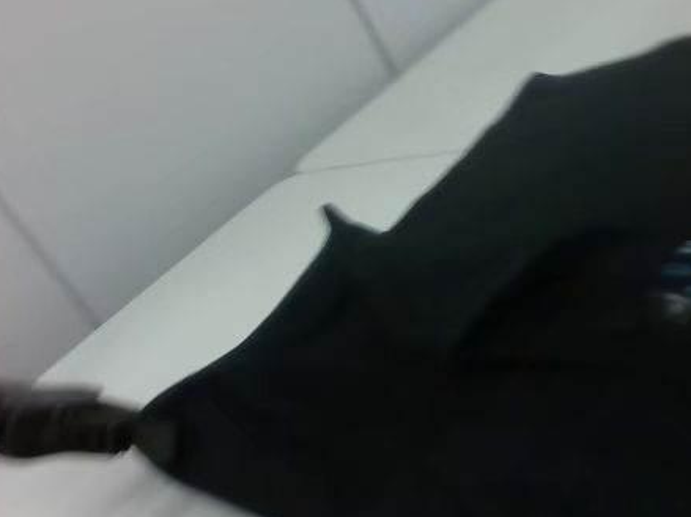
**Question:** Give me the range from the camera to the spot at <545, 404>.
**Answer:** 369 mm

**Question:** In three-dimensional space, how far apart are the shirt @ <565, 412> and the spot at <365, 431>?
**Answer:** 101 mm

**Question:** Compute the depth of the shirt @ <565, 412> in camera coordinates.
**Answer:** 359 mm

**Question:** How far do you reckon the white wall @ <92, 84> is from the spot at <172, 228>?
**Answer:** 150 mm

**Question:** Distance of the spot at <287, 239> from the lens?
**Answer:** 725 mm

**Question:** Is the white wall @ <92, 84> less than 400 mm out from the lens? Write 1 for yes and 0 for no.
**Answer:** 0

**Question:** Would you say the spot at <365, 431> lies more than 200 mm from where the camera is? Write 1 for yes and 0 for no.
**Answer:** 1

